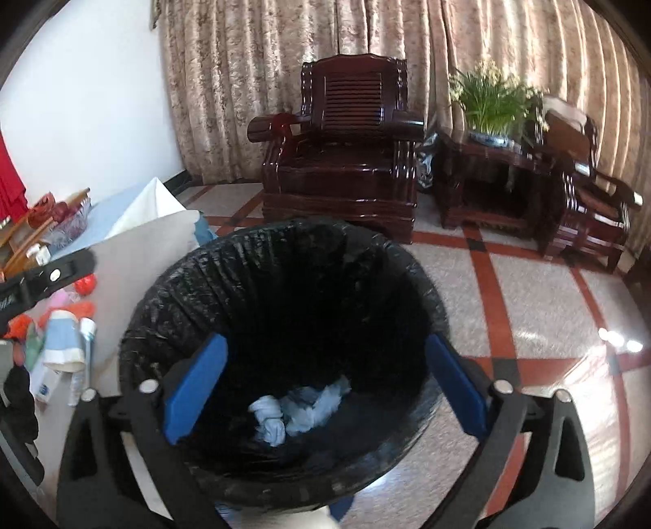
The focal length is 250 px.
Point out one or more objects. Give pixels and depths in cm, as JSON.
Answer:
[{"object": "black-lined bin", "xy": [281, 358], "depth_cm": 41.3}]

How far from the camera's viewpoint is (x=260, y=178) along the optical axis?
6.678 feet

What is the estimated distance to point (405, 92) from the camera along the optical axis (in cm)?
119.0

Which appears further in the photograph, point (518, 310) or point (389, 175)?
point (389, 175)

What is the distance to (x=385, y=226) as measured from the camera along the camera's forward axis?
1158 mm

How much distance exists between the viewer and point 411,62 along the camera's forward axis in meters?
1.18

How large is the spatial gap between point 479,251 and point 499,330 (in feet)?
1.64

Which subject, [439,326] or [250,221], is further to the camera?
[250,221]

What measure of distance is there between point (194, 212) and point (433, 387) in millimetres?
594

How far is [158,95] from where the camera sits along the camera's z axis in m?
1.62

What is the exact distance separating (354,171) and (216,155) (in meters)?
1.63

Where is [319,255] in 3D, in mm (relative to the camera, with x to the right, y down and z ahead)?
(-10, -16, 336)

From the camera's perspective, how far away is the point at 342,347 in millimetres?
381

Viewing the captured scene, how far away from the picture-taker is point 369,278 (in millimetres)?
298

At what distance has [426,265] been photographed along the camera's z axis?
40.95 inches

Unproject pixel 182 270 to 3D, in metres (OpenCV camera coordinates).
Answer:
(-0.190, 0.004, 0.290)

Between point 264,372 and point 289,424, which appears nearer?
point 289,424
